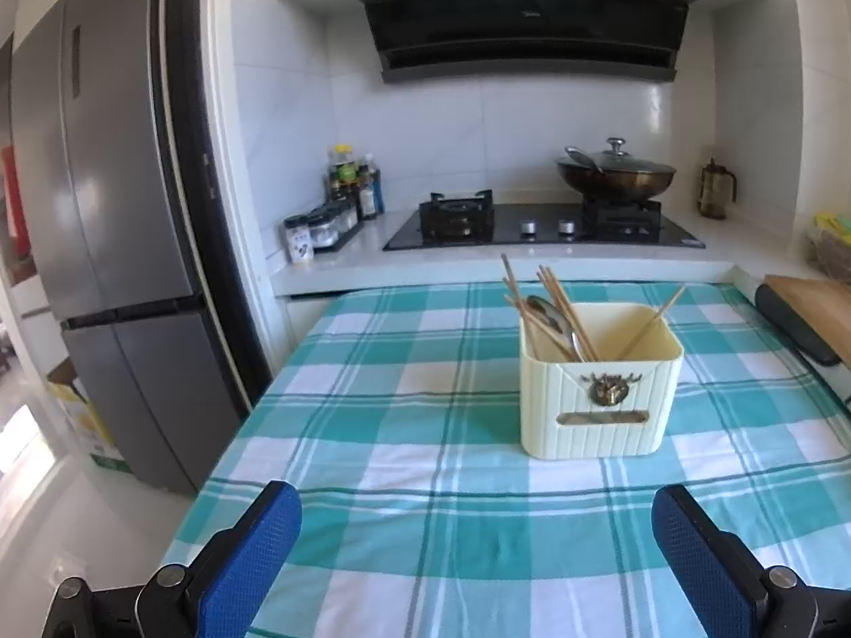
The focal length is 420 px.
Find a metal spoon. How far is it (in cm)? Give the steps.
Location: (539, 305)
Endpoints: (533, 295), (582, 351)
Span in pixels = sqrt((582 - 533)^2 + (351 - 295)^2) = 74 px
Real span: about 8.3 cm
Depth = focal length * real span / span in pixels = 420 * 8.3 / 74 = 47.1 cm
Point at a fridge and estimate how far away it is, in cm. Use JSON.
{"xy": [169, 277], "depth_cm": 80.4}
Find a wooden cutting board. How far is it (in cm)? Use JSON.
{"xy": [830, 301], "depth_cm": 56.0}
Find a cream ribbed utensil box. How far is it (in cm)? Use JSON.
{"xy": [585, 409], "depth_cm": 40.1}
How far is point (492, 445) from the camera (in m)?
0.469
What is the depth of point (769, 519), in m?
0.333
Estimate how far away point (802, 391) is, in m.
0.486
